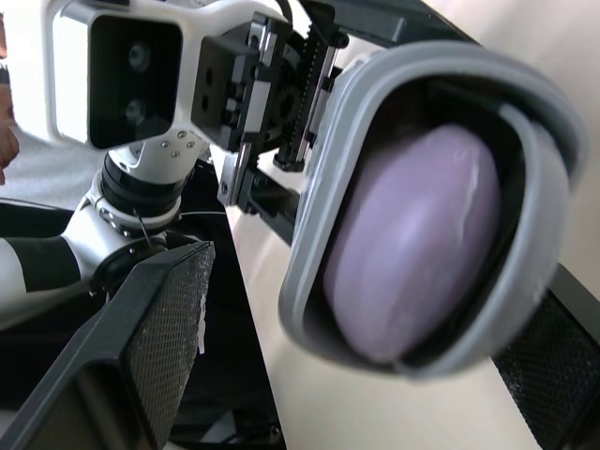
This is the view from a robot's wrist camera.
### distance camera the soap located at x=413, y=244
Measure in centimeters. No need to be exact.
5

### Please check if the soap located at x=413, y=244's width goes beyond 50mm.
No

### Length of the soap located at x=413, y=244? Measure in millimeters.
40

